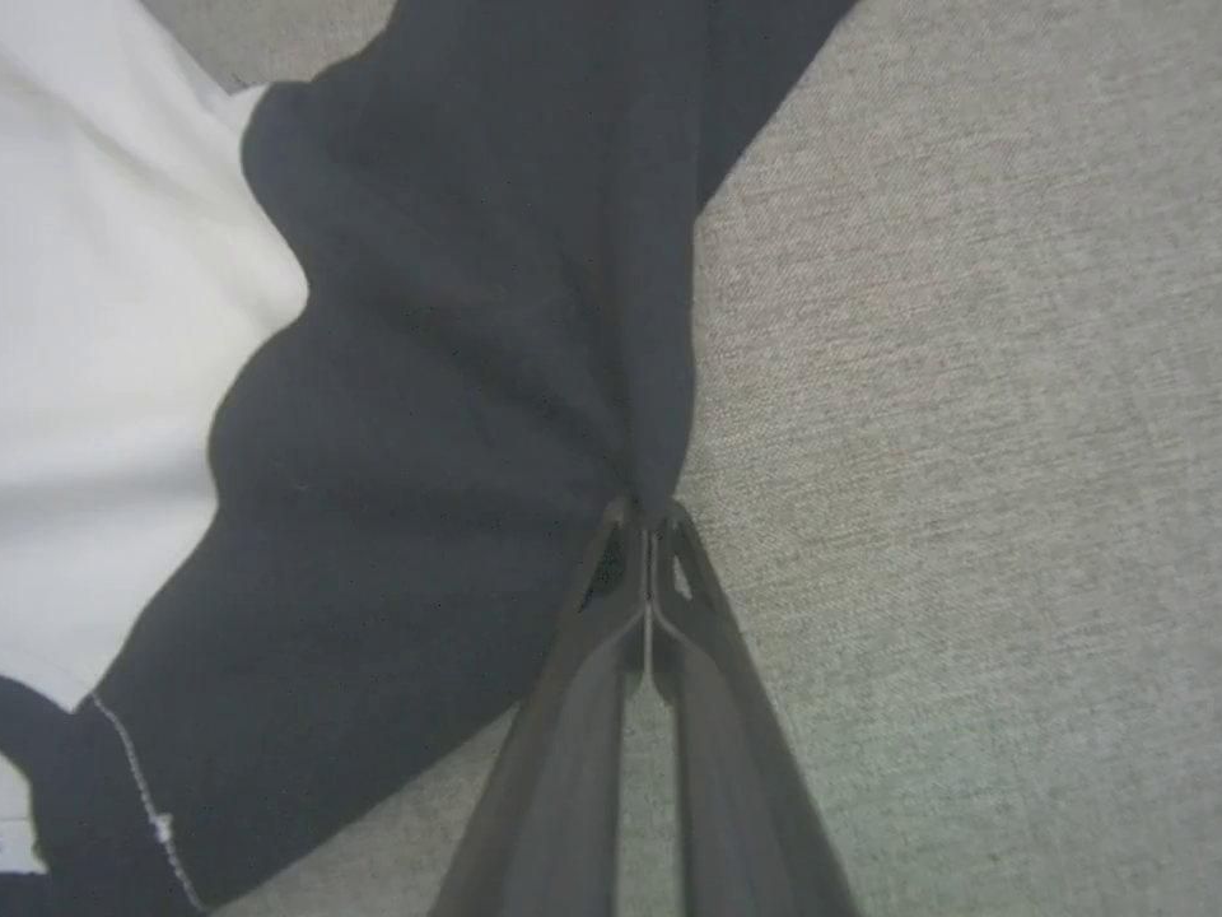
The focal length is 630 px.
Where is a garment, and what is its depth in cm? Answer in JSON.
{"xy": [293, 380], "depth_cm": 12.9}
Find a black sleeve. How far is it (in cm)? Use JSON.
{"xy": [485, 173], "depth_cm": 13.6}
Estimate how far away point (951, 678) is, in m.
0.12
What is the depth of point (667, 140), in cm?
13.2
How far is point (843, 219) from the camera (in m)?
0.14
